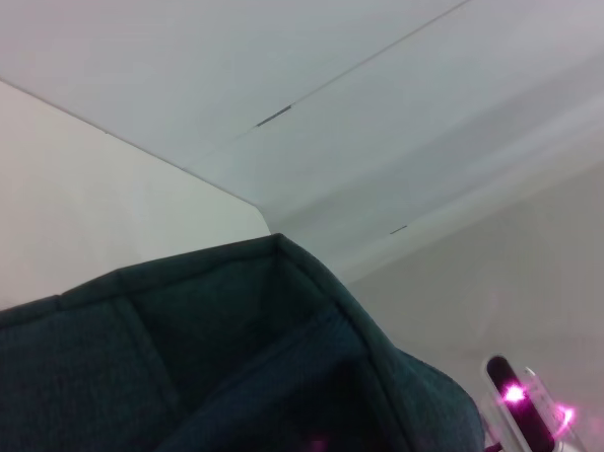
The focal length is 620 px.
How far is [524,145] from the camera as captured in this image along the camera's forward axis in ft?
3.84

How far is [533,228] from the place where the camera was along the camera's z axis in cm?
168.7

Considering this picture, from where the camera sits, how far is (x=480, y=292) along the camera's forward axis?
5.621 feet

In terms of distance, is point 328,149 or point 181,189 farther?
point 328,149

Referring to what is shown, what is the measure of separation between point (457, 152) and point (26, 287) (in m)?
0.80

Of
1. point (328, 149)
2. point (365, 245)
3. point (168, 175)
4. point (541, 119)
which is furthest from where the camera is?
point (365, 245)

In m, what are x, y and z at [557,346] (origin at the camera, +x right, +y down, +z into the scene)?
(0.676, 0.319, 1.662)

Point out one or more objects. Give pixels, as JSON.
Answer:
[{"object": "pink light", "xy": [515, 393]}]

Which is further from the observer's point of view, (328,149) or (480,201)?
(480,201)

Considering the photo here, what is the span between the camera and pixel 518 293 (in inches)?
66.53

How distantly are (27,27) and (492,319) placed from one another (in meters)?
1.51

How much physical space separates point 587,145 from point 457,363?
682 millimetres

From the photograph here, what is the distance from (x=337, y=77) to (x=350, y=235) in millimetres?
651

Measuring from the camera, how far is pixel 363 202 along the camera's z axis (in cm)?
109.5

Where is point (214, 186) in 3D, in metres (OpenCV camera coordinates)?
(-0.110, -0.050, 0.780)

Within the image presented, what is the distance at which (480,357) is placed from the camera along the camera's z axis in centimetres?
170.7

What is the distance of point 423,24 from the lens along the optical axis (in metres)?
0.63

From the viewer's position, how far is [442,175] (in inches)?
44.62
